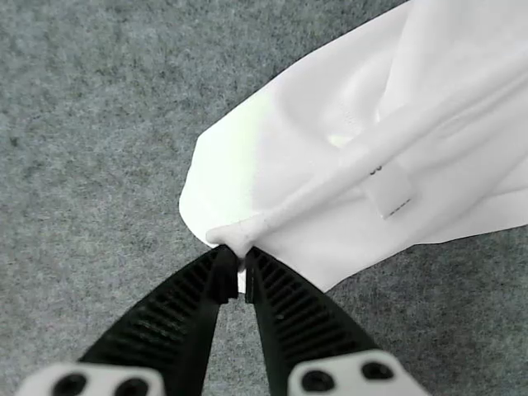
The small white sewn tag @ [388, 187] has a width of 0.017 m.
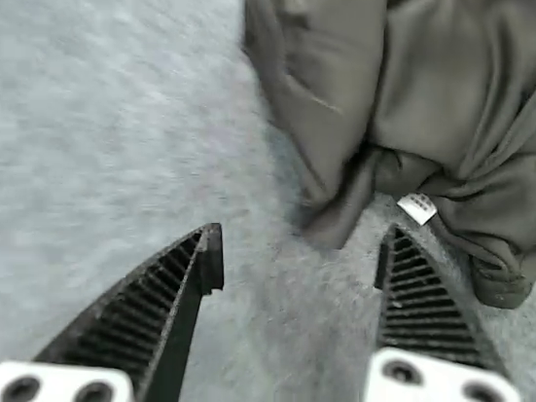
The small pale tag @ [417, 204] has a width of 0.011 m.
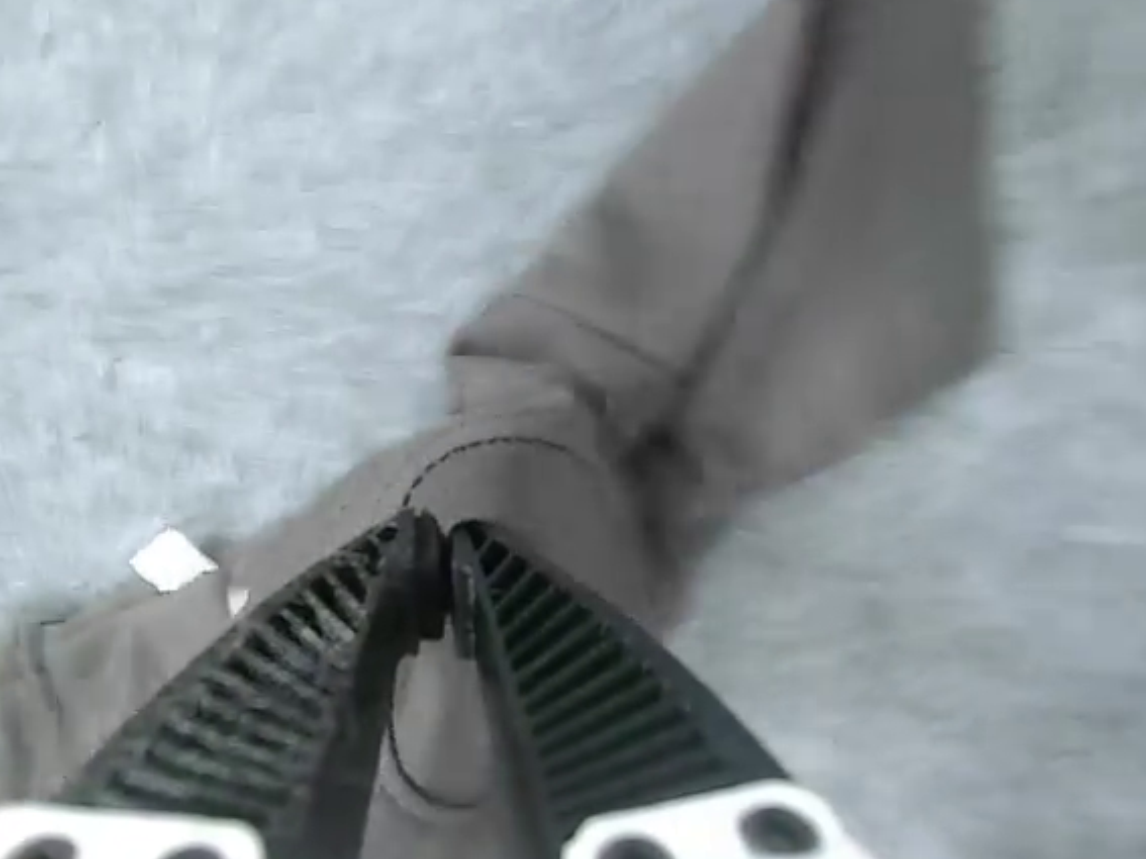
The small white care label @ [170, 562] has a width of 0.016 m.
